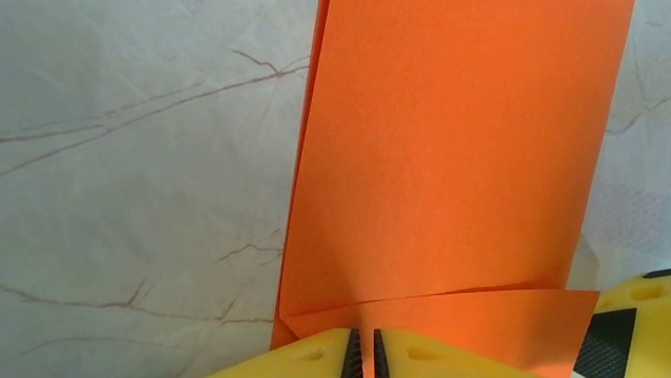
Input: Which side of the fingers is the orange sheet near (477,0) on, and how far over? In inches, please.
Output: 1 inch to the right.
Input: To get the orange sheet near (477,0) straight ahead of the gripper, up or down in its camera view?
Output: Up.
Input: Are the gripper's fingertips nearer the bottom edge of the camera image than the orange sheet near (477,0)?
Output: Yes.
